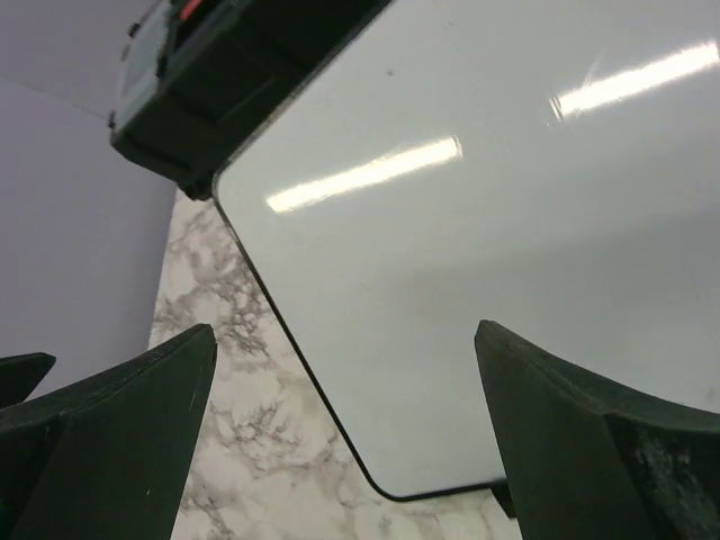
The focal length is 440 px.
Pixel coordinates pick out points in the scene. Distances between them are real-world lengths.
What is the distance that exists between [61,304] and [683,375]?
86.0 cm

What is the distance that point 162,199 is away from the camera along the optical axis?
0.904 meters

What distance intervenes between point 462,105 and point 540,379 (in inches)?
7.41

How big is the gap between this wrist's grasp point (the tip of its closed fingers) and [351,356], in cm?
18.3

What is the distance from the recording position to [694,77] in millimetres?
191

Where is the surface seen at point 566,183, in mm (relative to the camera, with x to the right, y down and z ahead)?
(105, -46, 227)

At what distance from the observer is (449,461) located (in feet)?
1.011

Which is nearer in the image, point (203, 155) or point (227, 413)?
point (203, 155)

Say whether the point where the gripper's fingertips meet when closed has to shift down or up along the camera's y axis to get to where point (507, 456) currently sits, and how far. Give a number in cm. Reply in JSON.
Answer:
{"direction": "down", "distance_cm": 2.9}

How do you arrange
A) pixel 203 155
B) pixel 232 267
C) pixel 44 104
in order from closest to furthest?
pixel 203 155, pixel 232 267, pixel 44 104

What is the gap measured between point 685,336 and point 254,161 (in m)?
0.289

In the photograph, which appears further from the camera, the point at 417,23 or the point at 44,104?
the point at 44,104

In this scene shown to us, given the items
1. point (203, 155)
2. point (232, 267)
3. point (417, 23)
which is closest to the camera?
point (417, 23)

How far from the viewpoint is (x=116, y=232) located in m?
0.829

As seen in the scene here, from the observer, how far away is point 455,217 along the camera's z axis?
26.4 centimetres

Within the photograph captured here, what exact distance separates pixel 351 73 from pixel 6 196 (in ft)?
2.383

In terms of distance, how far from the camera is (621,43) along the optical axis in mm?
200

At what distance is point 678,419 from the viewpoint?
0.219 feet

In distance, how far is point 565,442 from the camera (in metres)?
0.084

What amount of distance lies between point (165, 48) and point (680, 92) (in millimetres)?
429

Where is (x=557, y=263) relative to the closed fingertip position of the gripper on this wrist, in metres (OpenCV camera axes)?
(0.112, -0.024, 0.091)

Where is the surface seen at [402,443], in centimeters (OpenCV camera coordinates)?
(2.9, 12.7, 32.6)

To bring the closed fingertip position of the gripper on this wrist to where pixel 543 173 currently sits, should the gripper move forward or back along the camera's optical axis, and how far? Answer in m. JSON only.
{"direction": "forward", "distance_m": 0.082}

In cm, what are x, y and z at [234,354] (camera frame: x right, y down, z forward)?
(-17.4, 11.2, 59.7)

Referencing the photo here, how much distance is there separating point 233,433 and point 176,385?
1.610ft

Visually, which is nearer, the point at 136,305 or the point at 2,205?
the point at 2,205

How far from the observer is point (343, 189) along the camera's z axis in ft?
0.968
